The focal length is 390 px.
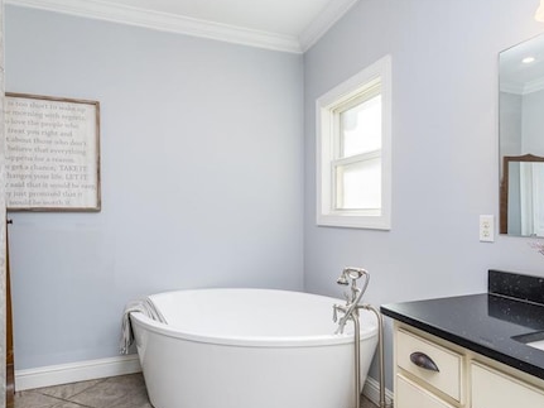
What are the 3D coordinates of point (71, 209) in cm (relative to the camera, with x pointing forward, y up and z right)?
(278, -4, -141)

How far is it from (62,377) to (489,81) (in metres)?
3.17

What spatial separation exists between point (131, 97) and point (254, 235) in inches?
55.8

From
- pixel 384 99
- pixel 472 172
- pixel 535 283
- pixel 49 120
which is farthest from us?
pixel 49 120

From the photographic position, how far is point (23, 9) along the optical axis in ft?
8.97

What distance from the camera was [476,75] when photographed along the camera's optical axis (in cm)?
170

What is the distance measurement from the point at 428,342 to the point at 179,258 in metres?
2.25

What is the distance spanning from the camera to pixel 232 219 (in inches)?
126

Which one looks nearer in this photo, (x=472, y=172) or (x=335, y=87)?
(x=472, y=172)

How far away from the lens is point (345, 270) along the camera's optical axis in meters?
1.99

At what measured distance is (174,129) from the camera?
307 centimetres

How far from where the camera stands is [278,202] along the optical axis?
10.9ft

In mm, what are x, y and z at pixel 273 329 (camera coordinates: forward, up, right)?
(2815, -928, 12)

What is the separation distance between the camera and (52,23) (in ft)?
9.19

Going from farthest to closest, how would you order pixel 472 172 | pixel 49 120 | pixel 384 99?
pixel 49 120, pixel 384 99, pixel 472 172

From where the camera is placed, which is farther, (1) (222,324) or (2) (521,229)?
(1) (222,324)

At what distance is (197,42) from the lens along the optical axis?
10.3ft

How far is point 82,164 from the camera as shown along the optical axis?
282 cm

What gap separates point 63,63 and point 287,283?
237 centimetres

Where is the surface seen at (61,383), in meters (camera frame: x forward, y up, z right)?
(2.72, -1.26, -1.48)

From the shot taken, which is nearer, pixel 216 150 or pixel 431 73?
pixel 431 73

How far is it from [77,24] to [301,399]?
288 centimetres

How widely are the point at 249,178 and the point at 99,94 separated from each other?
1.27m
